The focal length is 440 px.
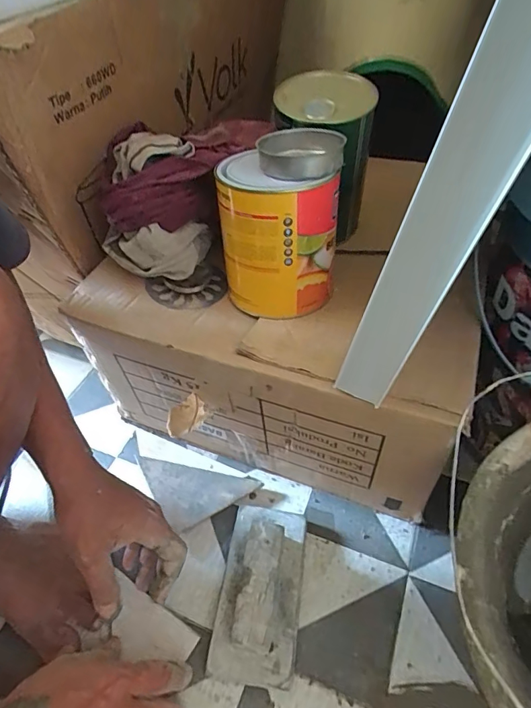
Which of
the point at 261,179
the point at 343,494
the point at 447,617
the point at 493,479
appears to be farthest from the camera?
the point at 343,494

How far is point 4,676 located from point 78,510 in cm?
19.0

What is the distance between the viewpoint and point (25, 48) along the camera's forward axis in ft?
1.111

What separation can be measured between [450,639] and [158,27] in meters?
0.691

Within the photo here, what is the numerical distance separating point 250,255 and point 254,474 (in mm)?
282

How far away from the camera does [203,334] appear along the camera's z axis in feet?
1.367

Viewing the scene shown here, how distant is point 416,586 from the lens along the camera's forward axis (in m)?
0.459

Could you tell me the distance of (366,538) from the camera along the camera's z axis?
0.492 meters

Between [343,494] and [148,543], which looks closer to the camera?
[148,543]

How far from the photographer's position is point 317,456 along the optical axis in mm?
458

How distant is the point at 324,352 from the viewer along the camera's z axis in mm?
385

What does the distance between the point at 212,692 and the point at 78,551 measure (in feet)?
0.605

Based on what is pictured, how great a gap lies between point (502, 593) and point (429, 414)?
0.172 m

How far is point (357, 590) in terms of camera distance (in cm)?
45.7

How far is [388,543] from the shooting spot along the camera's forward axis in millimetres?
487

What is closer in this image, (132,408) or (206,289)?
(206,289)

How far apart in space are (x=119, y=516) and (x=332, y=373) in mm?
229

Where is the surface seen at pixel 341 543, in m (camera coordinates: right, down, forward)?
(0.084, 0.211, 0.490)

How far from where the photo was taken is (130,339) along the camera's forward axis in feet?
1.381

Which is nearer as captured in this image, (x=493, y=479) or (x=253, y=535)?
(x=493, y=479)

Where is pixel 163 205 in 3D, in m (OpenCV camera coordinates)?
(-0.093, -0.136, 0.403)

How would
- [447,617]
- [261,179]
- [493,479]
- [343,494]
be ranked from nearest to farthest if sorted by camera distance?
[493,479]
[261,179]
[447,617]
[343,494]

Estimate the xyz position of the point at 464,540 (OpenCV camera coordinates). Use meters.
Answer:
(0.139, 0.131, 0.309)
